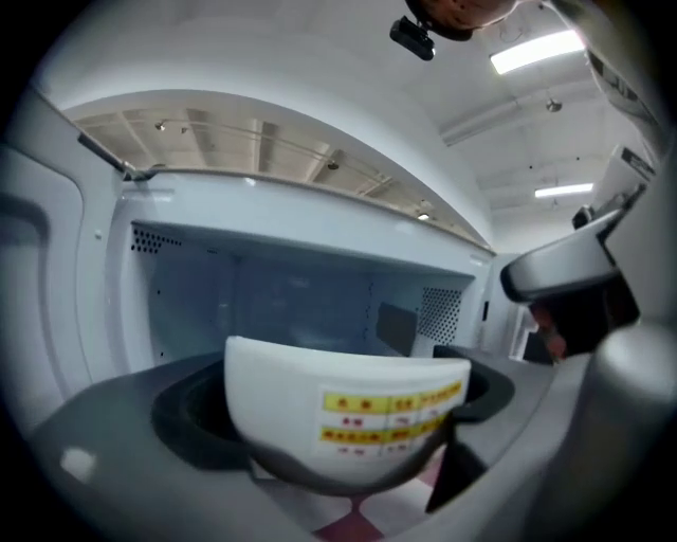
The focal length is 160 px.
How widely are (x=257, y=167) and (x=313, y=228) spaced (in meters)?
4.936

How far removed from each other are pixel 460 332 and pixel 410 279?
0.109 metres

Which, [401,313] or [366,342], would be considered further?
[366,342]

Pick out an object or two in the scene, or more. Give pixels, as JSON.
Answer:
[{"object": "bowl", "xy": [306, 407]}, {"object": "yellow label", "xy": [394, 416]}]

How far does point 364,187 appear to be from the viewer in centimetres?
419.6

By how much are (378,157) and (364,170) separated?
212.1cm

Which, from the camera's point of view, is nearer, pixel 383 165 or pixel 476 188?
pixel 383 165

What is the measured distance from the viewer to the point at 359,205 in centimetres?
9.8

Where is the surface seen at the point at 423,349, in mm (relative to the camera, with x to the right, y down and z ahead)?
(110, 107, 186)

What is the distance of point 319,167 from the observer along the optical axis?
3.437m

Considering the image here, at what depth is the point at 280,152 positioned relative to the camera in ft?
10.468

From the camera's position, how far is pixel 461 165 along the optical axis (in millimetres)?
2296

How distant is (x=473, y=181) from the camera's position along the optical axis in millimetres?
2574

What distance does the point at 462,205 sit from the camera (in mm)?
2189

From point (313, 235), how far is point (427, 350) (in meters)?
0.200

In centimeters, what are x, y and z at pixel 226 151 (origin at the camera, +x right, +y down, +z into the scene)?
(-281.9, -291.7, 288.3)

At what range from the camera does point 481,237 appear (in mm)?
2778

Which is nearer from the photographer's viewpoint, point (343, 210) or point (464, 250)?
point (343, 210)
